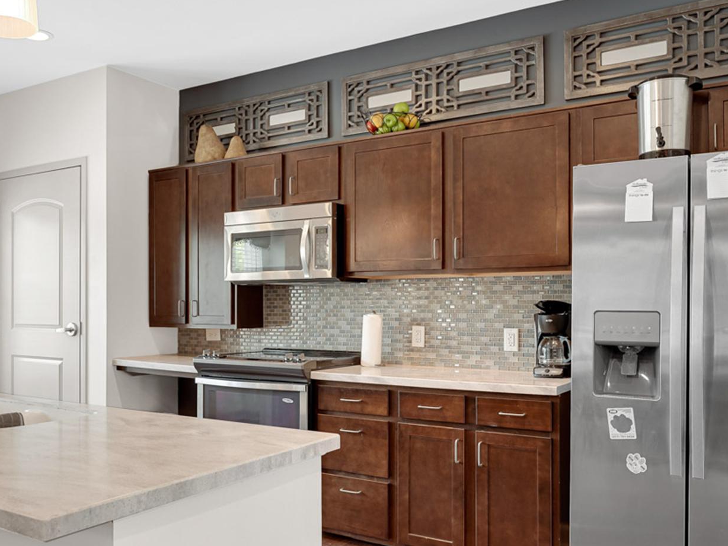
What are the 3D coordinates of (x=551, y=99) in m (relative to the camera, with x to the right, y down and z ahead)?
(0.91, -0.85, 3.93)

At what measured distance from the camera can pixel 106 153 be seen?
4.48m

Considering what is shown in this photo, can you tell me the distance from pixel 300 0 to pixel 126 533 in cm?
291

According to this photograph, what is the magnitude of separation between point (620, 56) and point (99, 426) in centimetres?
296

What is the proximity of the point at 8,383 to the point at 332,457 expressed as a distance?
2491 mm

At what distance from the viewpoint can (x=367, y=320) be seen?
4.20 meters

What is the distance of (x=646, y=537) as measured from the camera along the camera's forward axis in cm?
288

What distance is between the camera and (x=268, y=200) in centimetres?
438

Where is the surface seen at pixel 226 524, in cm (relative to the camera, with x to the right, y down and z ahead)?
(-31, 57, 167)

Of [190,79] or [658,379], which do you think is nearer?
[658,379]

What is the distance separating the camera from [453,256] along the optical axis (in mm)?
3823

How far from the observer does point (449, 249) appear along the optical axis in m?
3.83

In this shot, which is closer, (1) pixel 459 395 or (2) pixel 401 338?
(1) pixel 459 395

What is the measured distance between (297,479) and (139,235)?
10.5 ft

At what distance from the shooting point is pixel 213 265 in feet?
14.9

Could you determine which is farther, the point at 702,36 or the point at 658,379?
the point at 702,36

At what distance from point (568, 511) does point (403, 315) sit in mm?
1417

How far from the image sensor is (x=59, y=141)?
4692mm

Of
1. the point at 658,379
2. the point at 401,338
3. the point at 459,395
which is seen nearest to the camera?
the point at 658,379

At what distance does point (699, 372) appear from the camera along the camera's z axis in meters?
2.79

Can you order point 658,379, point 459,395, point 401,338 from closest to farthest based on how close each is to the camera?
point 658,379 < point 459,395 < point 401,338

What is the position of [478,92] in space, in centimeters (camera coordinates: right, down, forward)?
(58, -94, 410)

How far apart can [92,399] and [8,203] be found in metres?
1.54
